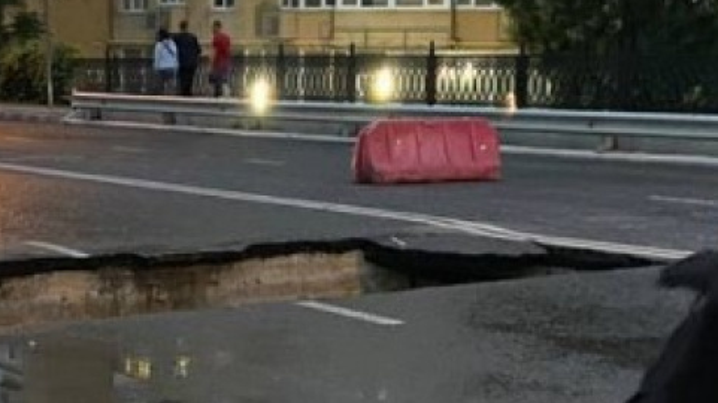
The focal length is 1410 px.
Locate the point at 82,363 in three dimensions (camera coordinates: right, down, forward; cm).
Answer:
(-153, 90, 775)

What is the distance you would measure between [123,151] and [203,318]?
12.7 meters

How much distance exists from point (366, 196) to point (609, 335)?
623 cm

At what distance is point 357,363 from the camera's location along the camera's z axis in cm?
778

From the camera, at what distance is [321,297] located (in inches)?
415

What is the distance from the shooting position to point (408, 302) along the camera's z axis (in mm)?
9515

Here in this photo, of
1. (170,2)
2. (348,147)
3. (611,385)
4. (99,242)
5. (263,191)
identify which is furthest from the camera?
(170,2)

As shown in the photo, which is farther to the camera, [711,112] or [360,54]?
[360,54]

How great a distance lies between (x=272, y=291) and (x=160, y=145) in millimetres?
12171

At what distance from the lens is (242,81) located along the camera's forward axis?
30.6 m

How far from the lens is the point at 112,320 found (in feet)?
29.5

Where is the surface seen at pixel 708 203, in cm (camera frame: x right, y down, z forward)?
(346, 1, 1468)

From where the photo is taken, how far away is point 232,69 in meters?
30.9

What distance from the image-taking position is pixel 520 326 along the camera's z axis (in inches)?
345

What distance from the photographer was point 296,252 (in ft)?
36.6

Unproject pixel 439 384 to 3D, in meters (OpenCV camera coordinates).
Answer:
(0.40, 0.94, 7.39)

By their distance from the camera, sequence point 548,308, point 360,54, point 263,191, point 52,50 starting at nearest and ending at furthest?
point 548,308
point 263,191
point 360,54
point 52,50

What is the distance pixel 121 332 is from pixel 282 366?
133 cm

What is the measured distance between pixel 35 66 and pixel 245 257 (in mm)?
25465

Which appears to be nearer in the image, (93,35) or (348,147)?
(348,147)

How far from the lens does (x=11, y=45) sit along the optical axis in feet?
118

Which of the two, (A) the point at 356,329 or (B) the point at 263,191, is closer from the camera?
(A) the point at 356,329

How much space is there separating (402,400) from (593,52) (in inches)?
710
